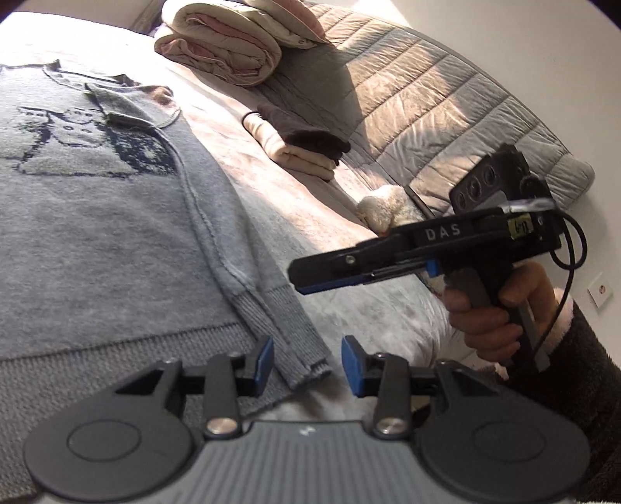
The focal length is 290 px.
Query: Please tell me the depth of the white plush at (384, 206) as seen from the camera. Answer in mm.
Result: 607
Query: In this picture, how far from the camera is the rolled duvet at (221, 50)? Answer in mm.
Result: 809
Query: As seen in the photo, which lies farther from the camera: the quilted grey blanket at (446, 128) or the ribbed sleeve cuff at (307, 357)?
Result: quilted grey blanket
